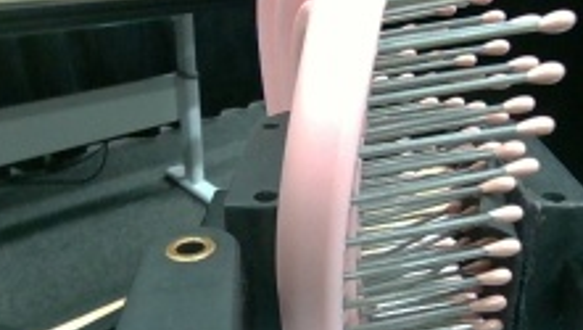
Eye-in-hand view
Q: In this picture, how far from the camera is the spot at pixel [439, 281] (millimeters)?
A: I'd say 89 millimeters.
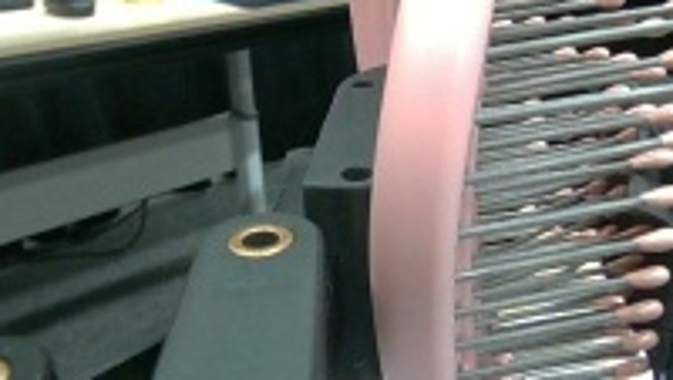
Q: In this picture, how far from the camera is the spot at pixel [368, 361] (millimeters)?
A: I'd say 90 millimeters.
